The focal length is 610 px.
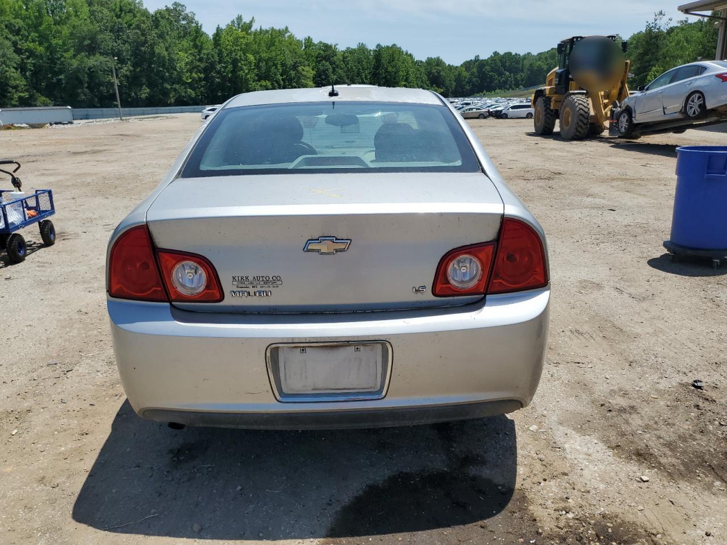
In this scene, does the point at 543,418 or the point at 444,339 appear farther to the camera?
the point at 543,418

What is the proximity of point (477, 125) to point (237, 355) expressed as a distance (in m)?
32.7

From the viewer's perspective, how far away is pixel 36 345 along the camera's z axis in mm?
4250

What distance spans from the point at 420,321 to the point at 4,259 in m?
6.14

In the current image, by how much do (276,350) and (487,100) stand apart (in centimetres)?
6999

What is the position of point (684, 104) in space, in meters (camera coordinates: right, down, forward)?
(7.57, -3.96, 14.30)

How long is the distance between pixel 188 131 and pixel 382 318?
3482cm

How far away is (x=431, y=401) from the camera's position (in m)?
2.35

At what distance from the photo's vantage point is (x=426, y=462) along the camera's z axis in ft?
9.18

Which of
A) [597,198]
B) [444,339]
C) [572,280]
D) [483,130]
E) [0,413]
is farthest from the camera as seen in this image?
[483,130]

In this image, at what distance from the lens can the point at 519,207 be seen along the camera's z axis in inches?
96.2

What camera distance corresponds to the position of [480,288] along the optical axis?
2.36m

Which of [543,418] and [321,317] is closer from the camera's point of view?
[321,317]

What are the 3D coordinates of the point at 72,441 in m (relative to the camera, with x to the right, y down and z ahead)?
(-1.45, 0.84, 3.02)

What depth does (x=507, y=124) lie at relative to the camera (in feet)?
107

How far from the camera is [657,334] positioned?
14.0 feet

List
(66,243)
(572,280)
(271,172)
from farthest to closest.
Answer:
(66,243) → (572,280) → (271,172)

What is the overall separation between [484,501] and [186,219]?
165 cm

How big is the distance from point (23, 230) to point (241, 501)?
23.1 ft

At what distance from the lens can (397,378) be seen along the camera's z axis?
229 cm

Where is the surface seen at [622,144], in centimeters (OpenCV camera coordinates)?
(762, -376, 1781)

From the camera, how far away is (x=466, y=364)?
230 centimetres

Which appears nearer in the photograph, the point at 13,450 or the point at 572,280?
the point at 13,450
